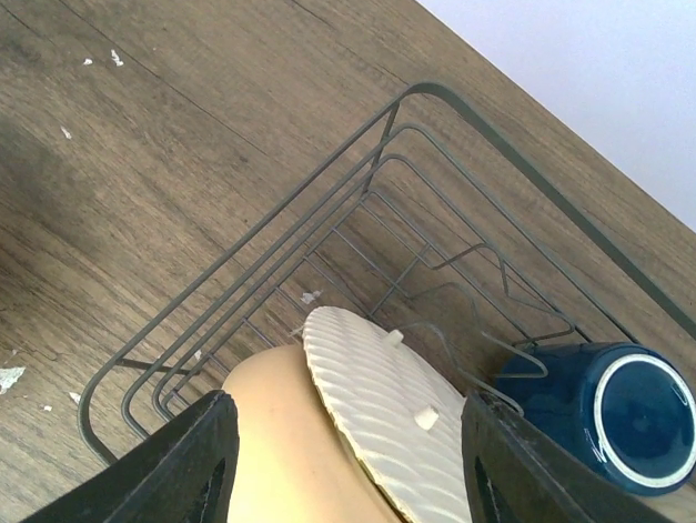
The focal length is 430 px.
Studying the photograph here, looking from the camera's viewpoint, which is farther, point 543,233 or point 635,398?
point 543,233

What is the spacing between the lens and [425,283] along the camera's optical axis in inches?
13.45

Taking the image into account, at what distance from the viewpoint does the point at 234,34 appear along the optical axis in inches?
13.88

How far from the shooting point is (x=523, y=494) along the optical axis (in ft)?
0.21

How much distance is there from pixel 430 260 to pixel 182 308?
18.9cm

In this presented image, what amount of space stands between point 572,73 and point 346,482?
38.7 cm

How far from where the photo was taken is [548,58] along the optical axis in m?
0.38

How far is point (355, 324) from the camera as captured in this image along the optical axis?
228 mm

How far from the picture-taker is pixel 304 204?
33.3 centimetres

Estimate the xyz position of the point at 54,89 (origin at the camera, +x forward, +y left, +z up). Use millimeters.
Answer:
(307, 211, 124)

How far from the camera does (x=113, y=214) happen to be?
11.68 inches

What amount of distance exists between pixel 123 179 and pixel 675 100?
1.401 ft

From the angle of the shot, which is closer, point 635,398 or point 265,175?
point 635,398

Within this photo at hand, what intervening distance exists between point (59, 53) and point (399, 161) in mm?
269

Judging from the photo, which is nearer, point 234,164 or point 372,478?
point 372,478

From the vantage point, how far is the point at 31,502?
0.816 feet

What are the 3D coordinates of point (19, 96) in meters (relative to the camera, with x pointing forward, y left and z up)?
(0.300, 0.232, 0.117)
